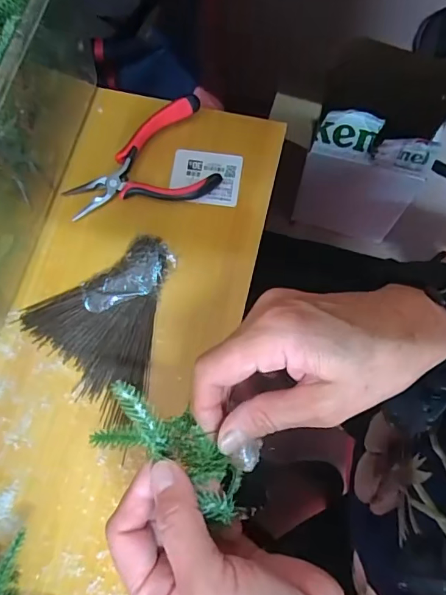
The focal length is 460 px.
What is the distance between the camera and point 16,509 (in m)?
0.324

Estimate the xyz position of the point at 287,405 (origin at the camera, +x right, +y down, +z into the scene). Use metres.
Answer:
(0.032, 0.054, 0.227)

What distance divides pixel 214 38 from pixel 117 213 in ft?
1.915

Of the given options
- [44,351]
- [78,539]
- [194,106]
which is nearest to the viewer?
[78,539]

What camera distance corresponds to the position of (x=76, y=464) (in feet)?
1.095

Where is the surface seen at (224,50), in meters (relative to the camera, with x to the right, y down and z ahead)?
(0.003, -0.456, 0.852)

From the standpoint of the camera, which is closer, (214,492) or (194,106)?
(214,492)

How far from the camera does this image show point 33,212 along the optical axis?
0.388m

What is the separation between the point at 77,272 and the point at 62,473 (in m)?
0.157

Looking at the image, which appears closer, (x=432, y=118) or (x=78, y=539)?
(x=78, y=539)

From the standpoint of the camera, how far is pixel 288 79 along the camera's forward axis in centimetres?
94.1

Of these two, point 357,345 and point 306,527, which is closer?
point 357,345

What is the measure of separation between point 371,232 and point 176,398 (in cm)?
65.7

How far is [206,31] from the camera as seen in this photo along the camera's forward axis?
0.808 metres

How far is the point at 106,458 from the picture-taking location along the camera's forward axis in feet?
1.101

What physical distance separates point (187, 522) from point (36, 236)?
28.0cm

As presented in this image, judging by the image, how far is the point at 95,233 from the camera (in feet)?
1.275

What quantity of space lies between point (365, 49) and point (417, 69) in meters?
0.124

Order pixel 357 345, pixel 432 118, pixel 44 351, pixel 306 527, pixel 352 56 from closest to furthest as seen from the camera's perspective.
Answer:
pixel 357 345
pixel 44 351
pixel 306 527
pixel 352 56
pixel 432 118

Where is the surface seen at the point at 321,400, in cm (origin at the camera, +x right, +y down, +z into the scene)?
(4.7, 5.0, 21.8)

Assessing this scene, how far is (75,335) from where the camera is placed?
354mm

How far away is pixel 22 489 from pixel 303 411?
0.750ft

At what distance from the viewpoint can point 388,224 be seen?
849 mm
